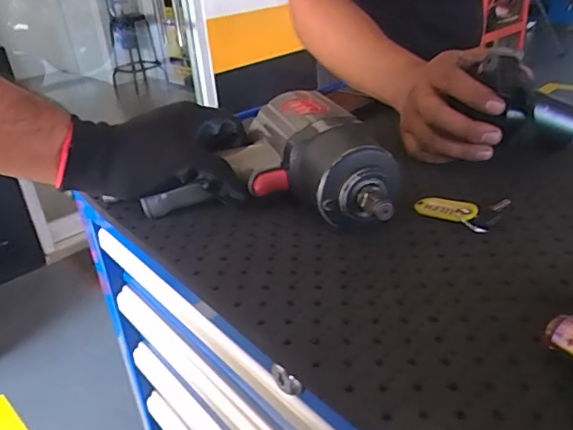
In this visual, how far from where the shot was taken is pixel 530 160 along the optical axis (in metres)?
0.454

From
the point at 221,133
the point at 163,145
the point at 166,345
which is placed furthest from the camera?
the point at 166,345

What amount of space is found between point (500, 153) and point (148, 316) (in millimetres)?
366

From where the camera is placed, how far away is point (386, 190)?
343mm

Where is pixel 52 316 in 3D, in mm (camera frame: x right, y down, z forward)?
(-822, 358, 1803)

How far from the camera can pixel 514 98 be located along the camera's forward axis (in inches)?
16.55

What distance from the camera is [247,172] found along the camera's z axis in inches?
15.45

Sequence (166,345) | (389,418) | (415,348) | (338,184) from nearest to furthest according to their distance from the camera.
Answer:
(389,418) < (415,348) < (338,184) < (166,345)

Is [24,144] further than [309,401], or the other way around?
[24,144]

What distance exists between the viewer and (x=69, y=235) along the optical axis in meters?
2.190

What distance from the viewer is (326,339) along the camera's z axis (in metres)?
0.271

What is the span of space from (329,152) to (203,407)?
0.272 meters

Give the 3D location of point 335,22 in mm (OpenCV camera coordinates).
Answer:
(64, -252, 671)

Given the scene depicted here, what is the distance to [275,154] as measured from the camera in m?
0.404

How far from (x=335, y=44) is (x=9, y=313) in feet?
5.335

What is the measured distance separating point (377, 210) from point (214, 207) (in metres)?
0.138

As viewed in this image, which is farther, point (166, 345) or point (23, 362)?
point (23, 362)

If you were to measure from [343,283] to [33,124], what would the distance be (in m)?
0.228

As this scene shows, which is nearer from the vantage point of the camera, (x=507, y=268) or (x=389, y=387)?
(x=389, y=387)

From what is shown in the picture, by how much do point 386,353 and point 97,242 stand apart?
1.163 ft

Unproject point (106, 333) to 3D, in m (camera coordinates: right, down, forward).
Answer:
(-0.608, 0.398, 1.728)

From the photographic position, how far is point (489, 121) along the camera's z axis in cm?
42.5

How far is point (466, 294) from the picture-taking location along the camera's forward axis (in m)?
0.298
